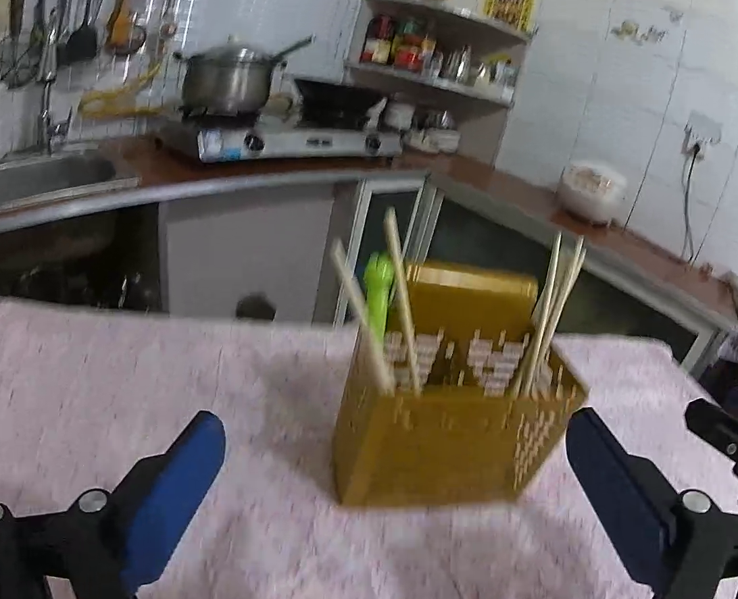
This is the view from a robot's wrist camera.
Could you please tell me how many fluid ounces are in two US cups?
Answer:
Two US cups equal 16 US fluid ounces.
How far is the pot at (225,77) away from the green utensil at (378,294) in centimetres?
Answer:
92.3 cm
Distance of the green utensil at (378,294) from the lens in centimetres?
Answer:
26.9 cm
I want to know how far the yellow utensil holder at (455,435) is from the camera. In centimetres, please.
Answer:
25.2 cm
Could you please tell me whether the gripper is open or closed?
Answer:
It is open.
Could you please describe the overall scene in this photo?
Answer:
This is a kitchen with a pale pink covered surface in the foreground, where a yellowish-brown holder contains chopsticks and a green item. Behind it, a counter runs along tiled walls with a sink, a gas stove with cookware, and a white rounded appliance. Shelves in the corner hold jars and other containers, and utensils hang on the wall.
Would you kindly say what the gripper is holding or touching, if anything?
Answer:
The gripper does not appear to be holding anything.
